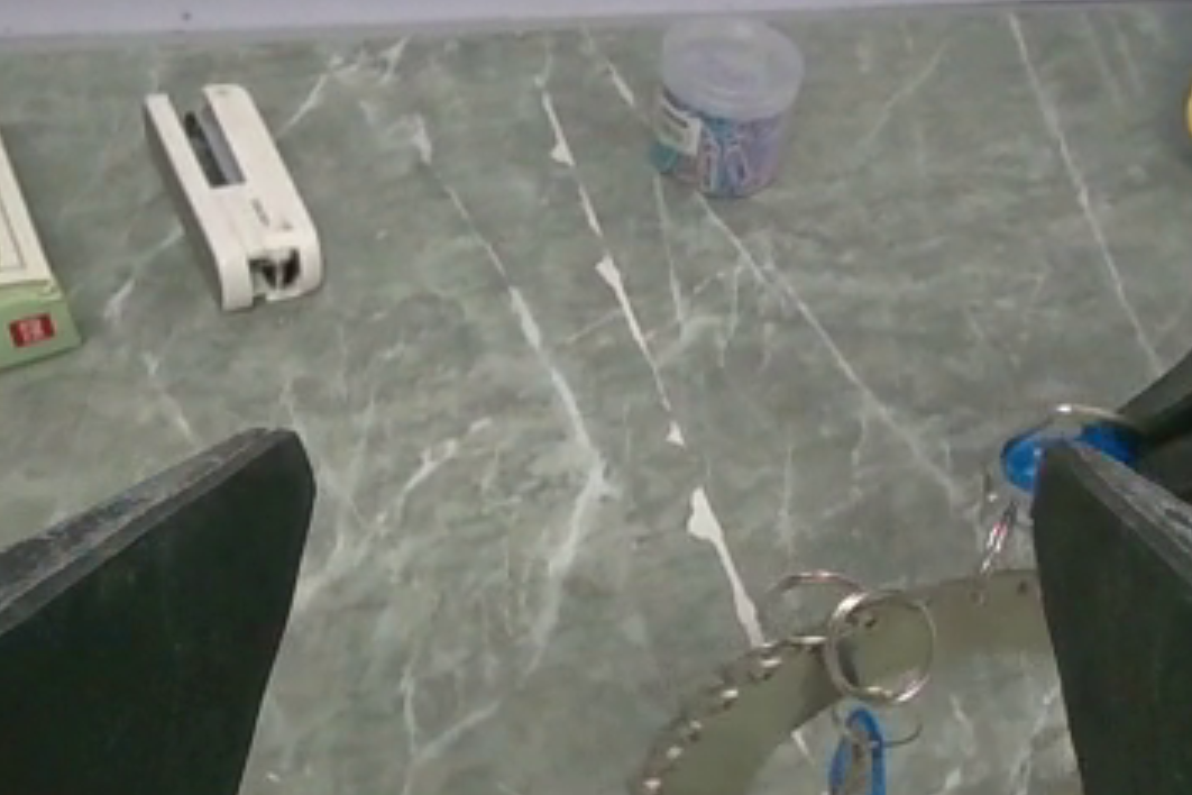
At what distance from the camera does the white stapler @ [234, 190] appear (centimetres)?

It's 47.8 cm away.

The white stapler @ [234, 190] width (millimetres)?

About 39 mm, judging by the image.

